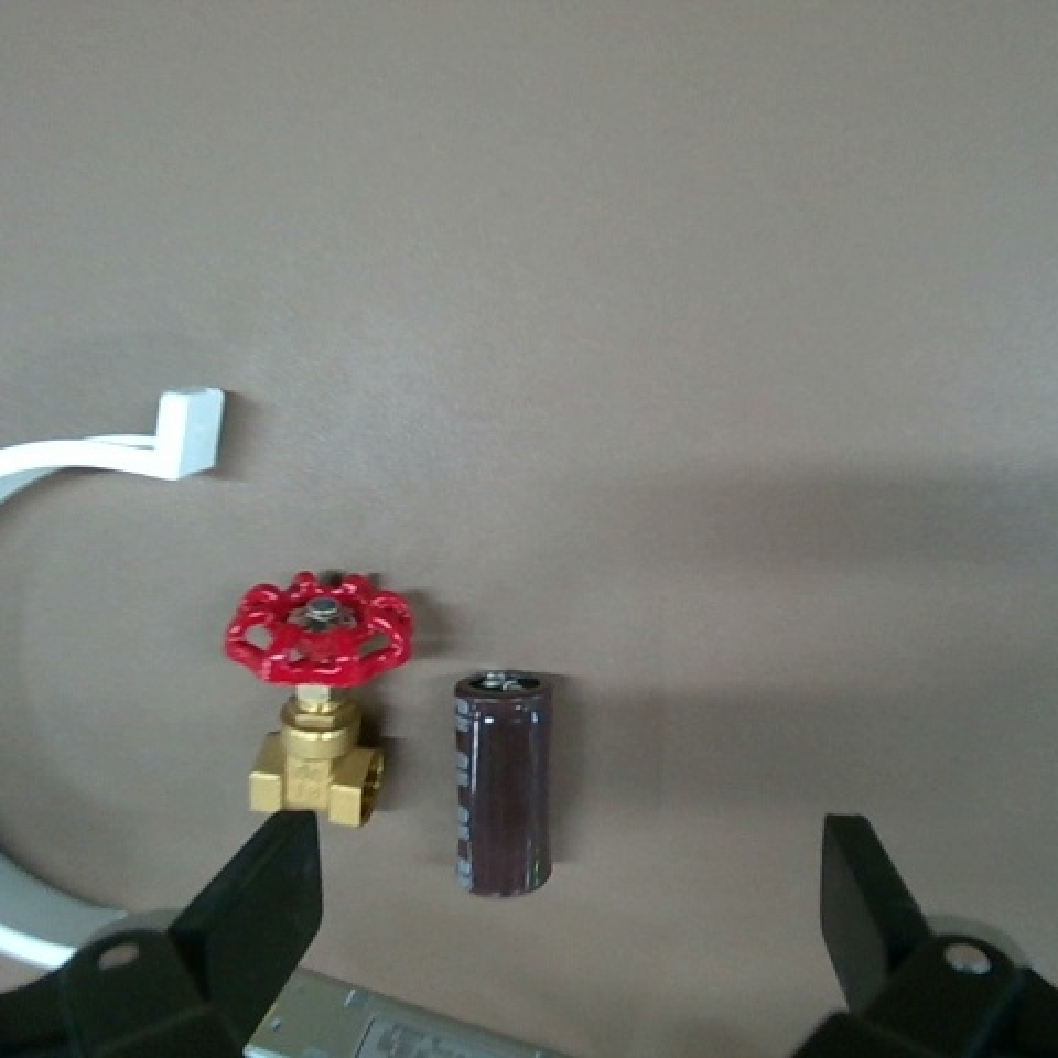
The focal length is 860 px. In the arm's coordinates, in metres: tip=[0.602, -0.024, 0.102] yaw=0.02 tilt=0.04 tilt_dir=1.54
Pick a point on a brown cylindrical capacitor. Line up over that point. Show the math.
Brown cylindrical capacitor: at (501, 706)
Spot straight below the gripper: (592, 715)
Offset right in the picture ≈ -0.024 m
Offset up in the picture ≈ 0.011 m
Picture right, in the arm's axes = (cos(yaw), sin(yaw)) = (cos(0.02), sin(0.02)) = (1.000, 0.020)
Picture up, in the arm's axes = (-sin(yaw), cos(yaw)) = (-0.020, 1.000)
Move = offset right × picture right + offset up × picture up = -0.024 × (1.000, 0.020) + 0.011 × (-0.020, 1.000) = (-0.024, 0.011) m
New position = tip + move = (0.602, -0.024) + (-0.024, 0.011) = (0.578, -0.013) m
Length of the move = √((-0.024)² + 0.011²) = 0.026 m
Lined up before the move (within 0.02 m)? 0.026 ≥ 0.02, so no
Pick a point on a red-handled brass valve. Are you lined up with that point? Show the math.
Red-handled brass valve: at (320, 638)
Spot straight below the gripper: (592, 715)
Offset right in the picture ≈ -0.070 m
Offset up in the picture ≈ 0.034 m
Picture right, in the arm's axes = (cos(yaw), sin(yaw)) = (cos(0.02), sin(0.02)) = (1.000, 0.020)
Picture up, in the arm's axes = (-sin(yaw), cos(yaw)) = (-0.020, 1.000)
Move = offset right × picture right + offset up × picture up = -0.070 × (1.000, 0.020) + 0.034 × (-0.020, 1.000) = (-0.071, 0.033) m
New position = tip + move = (0.602, -0.024) + (-0.071, 0.033) = (0.531, 0.009) m
Length of the move = √((-0.071)² + 0.033²) = 0.078 m
Lined up (within 0.02 m)? 0.078 ≥ 0.02, so no
